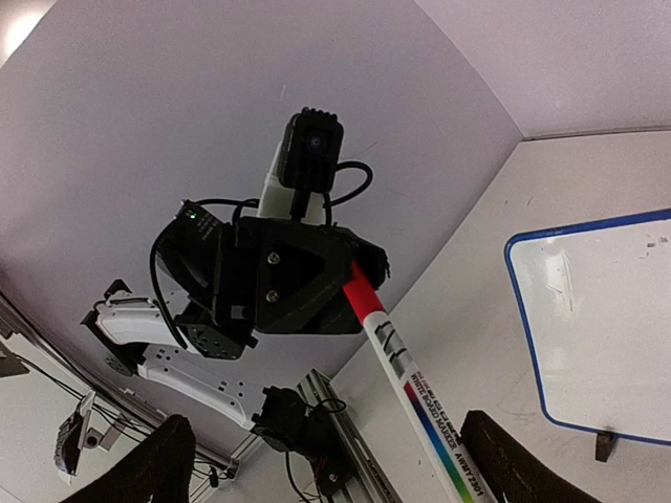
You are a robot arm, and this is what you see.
The estimated depth of the spot at 336,464 from the camera is 19.7 in.
Taking depth into account, the spot at 497,386 and the spot at 60,73 are 35.3 in apart.
The spot at 60,73 lies at roughly 19.6 in from the camera.
Of the spot at 88,438 and the spot at 314,145, the camera is closer to the spot at 314,145.
Checking the spot at 150,447 against the spot at 317,188, the farther from the camera turns out to be the spot at 317,188.
distance from the spot at 150,447 to the spot at 317,188 is roughly 7.7 in
